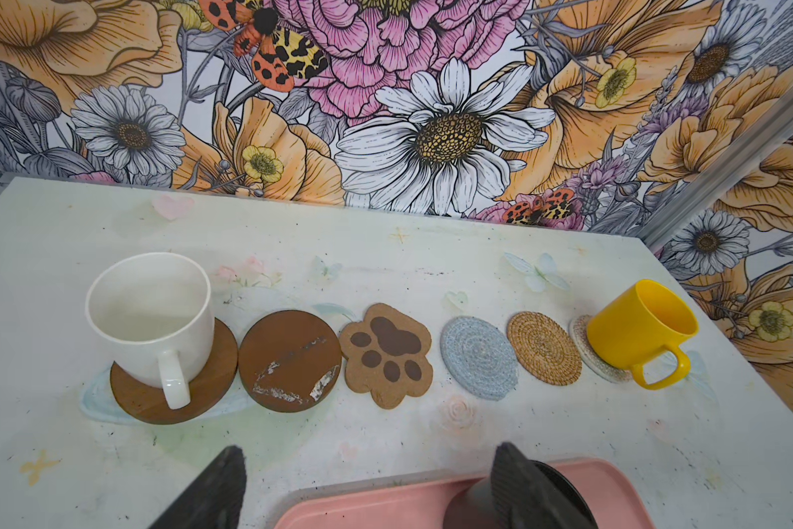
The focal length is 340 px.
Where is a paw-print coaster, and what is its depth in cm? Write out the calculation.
Location: (385, 354)
Endpoints: (341, 330), (431, 383)
Span in pixels = √((431 - 341)² + (383 - 330)²) = 104 px
Real span ≈ 12.0 cm
Distance = focal length · real span / span in pixels = 340 · 12.0 / 104 = 39.2 cm
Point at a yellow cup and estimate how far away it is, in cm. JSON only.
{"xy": [639, 326], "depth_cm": 41.8}
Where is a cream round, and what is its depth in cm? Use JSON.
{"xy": [587, 349], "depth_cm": 48.4}
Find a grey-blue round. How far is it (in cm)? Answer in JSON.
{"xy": [478, 357], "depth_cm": 42.8}
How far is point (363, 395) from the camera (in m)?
0.367
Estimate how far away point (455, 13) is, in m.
0.407
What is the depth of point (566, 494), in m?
0.258
